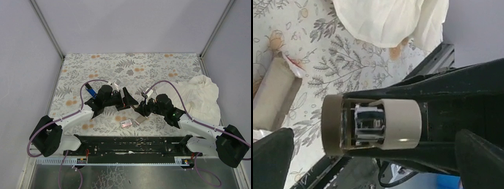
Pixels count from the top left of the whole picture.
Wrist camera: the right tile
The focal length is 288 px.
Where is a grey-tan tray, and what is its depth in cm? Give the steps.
Location: (273, 96)
Endpoints: (255, 138), (291, 62)
Size in the image = √((291 − 255)² + (138 − 62)²) = 84 px
True size ≈ 7.8 cm
Distance = focal length × true size / size in the image = 288 × 7.8 / 84 = 26.7 cm
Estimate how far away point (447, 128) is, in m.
0.204
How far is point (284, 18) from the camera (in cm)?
27.6
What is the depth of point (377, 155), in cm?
16.7
